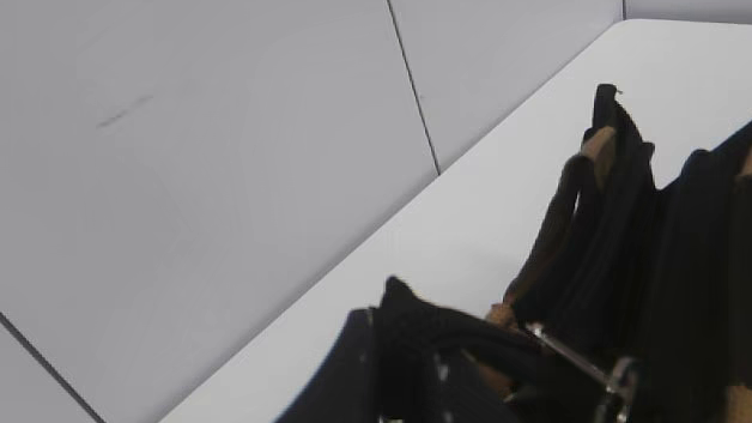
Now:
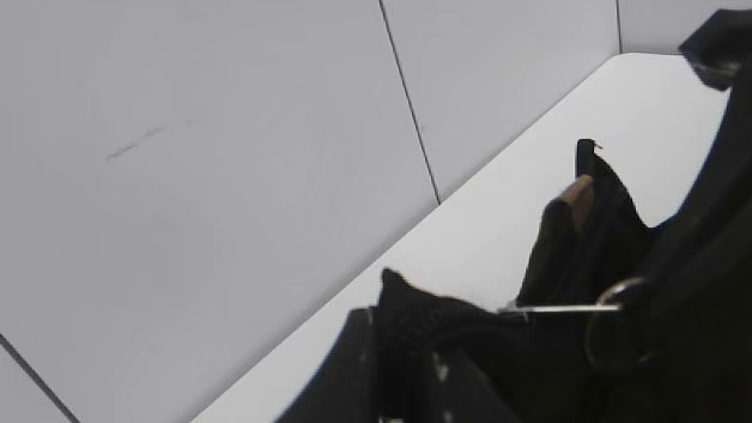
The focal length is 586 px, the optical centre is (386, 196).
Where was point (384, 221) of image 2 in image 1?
[384, 191]
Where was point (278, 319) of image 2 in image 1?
[277, 290]
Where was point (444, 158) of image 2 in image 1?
[445, 127]
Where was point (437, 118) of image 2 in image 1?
[438, 85]
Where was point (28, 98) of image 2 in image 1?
out of view
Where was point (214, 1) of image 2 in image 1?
out of view
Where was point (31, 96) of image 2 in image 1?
out of view
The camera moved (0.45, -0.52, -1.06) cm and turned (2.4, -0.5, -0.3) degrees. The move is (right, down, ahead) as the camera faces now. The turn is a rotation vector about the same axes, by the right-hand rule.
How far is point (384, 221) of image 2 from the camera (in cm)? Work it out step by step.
Same point in image 1: (384, 191)
Lens distortion: small
Corrected for the turn = (384, 191) rotated by (-2.4, 0.5, 0.3) degrees = (389, 216)
Parallax in x = 389 - 384 = 5 px, too small to triangulate
Estimated depth ≈ 57.8 cm
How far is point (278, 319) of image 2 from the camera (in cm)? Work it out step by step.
Same point in image 1: (277, 290)
Lens distortion: small
Corrected for the turn = (277, 290) rotated by (-2.4, 0.5, 0.3) degrees = (281, 315)
Parallax in y = 315 - 319 = -4 px, too small to triangulate
Estimated depth ≈ 52.2 cm
